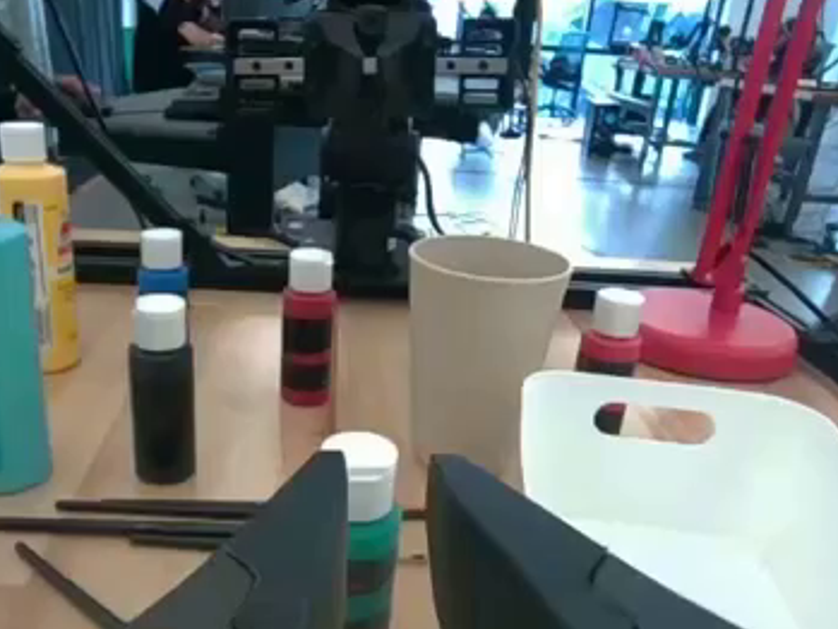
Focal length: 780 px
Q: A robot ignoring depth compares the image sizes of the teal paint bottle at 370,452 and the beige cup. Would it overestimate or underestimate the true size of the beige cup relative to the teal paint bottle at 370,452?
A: underestimate
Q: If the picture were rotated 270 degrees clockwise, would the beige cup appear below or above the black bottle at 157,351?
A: above
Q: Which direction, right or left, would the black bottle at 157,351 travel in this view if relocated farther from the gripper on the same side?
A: left
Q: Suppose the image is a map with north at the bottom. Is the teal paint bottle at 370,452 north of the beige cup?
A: yes
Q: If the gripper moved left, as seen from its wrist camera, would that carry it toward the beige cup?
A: no
